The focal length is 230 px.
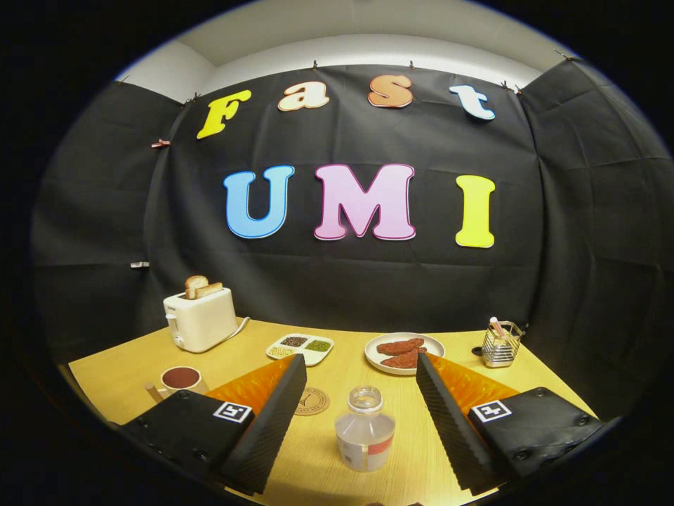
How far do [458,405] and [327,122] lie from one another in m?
0.977

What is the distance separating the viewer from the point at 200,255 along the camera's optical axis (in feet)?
2.955

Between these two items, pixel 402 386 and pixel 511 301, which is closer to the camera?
pixel 402 386

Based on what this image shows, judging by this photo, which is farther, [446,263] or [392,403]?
[446,263]

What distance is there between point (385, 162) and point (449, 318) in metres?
0.682

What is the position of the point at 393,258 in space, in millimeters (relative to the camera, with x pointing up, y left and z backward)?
(-20, -189, -755)

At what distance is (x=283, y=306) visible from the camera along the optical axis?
0.836 meters

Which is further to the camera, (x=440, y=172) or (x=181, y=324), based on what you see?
(x=440, y=172)

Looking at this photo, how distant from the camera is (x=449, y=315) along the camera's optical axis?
2.385ft

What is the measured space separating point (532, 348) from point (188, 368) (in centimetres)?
109.5

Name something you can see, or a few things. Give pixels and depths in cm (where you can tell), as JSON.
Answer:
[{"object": "white toaster", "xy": [201, 318], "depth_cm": 51.0}, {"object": "round brown coaster", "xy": [310, 401], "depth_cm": 33.0}, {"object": "wire holder", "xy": [501, 345]}, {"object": "cup", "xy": [181, 381]}, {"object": "clear plastic bottle", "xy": [366, 431]}, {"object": "wooden table", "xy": [346, 365], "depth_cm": 47.2}]

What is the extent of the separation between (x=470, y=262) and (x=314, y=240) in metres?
0.559

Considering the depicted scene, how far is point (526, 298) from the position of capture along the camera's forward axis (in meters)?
0.660

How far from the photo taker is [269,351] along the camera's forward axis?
52.5 centimetres

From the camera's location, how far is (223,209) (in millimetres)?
867

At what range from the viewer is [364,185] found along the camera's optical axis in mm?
761

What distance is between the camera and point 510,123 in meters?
0.631

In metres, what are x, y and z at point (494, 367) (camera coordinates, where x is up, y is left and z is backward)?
(-0.306, -0.356, -0.374)
